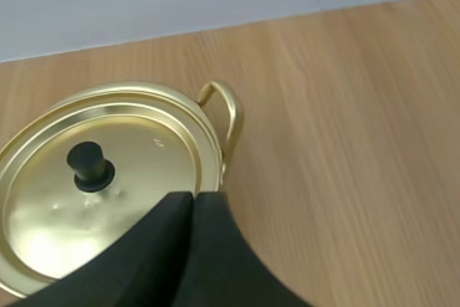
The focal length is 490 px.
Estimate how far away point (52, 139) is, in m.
0.36
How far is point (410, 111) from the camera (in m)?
0.44
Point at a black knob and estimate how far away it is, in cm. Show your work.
Position in the image: (95, 172)
Edge pixels: (74, 147), (103, 186)
Size in the image = √((103 - 74)² + (186 - 147)²) = 49 px
True size ≈ 3.3 cm
Distance from the camera = focal length · true size / size in the image = 490 · 3.3 / 49 = 33.0 cm
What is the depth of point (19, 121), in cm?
46.7
